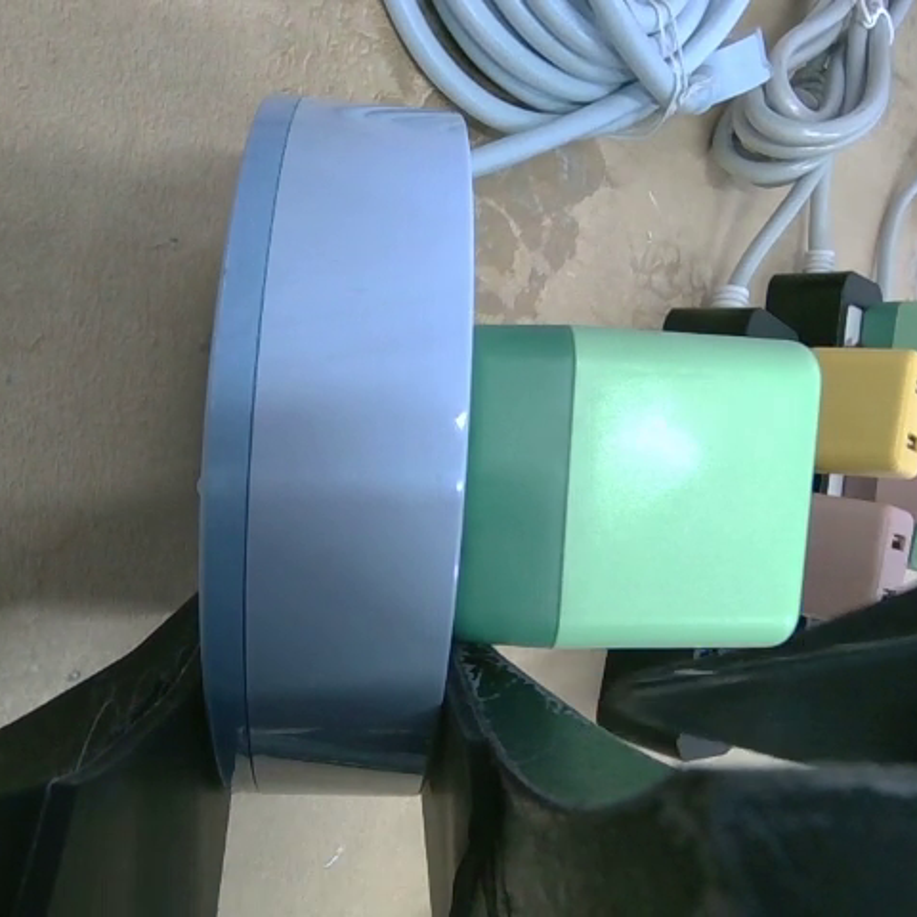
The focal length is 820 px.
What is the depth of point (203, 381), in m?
0.176
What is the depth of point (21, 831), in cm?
5.1
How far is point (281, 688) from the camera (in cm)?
9.3
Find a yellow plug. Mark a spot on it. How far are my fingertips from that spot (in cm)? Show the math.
Where the fingertips would meet: pixel (330, 605), depth ≈ 14.8 cm
Yellow plug: pixel (875, 381), depth ≈ 26.4 cm
Forward = object depth - fingertip depth = 26.4 - 14.8 = 11.6 cm
Right of the fingertips ≈ 17.1 cm
Down from the fingertips ≈ -5.3 cm
Straight-line distance = √(forward² + right² + down²) = √(11.6² + 17.1² + (-5.3)²) = 21.3 cm
